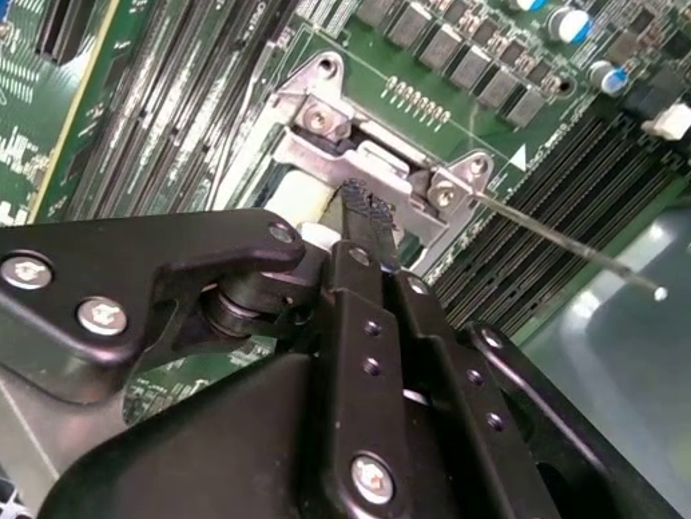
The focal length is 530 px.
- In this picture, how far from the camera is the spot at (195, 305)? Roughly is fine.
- Roughly 11 cm.
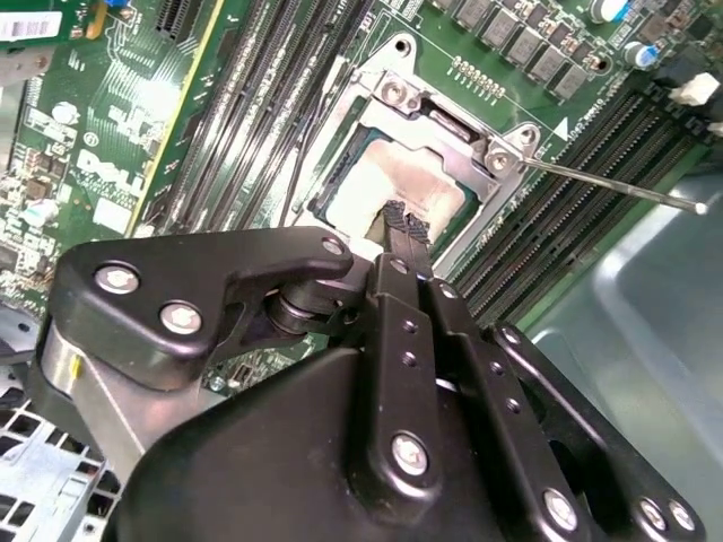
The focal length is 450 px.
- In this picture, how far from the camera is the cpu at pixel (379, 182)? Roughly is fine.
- Roughly 17 cm.
